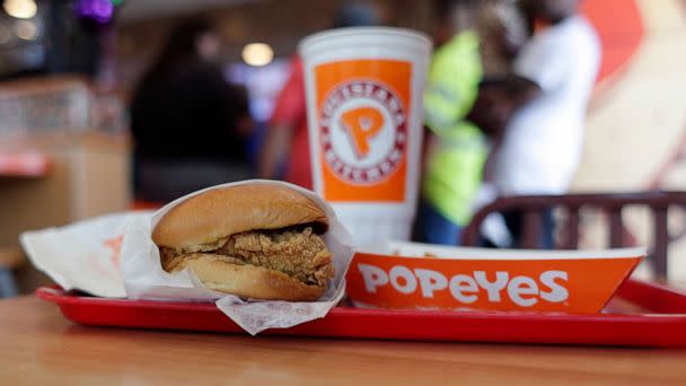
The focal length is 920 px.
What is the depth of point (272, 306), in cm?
55.0
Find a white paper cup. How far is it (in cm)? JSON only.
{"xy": [367, 124], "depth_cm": 70.9}
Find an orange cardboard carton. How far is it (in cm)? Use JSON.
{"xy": [489, 278], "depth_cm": 57.5}
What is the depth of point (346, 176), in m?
0.719
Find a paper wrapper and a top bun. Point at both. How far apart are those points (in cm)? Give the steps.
Paper wrapper: at (236, 308), depth ≈ 54.2 cm
Top bun: at (236, 213), depth ≈ 55.9 cm
Difference in the image plane ≈ 5.6 cm
Depth difference = 55.9 - 54.2 = 1.7 cm
Distance = sqrt(difference in the image plane^2 + depth difference^2) = sqrt(5.6^2 + 1.7^2) = 5.9 cm
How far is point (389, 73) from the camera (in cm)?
71.5
